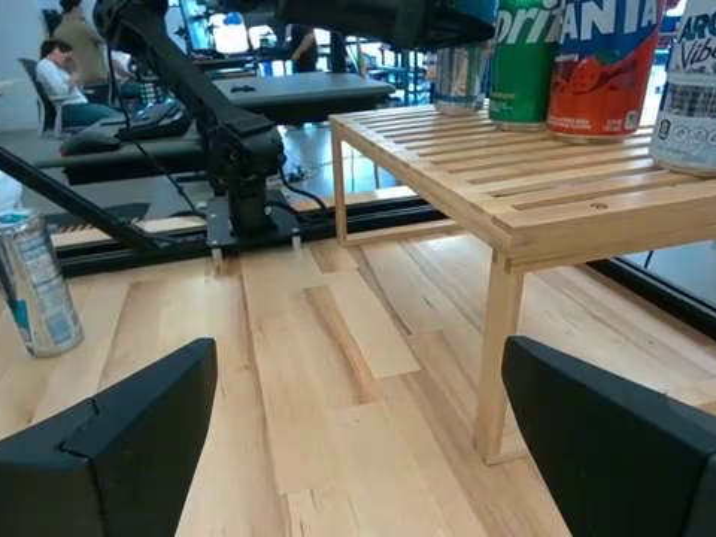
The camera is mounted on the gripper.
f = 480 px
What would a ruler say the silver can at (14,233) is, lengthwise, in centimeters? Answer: Approximately 13.7 centimeters.
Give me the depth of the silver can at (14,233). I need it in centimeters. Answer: Its depth is about 40.7 centimeters.
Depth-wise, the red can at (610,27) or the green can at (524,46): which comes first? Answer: Should be the red can.
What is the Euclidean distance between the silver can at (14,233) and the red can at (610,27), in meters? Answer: Looks like 0.484 meters.
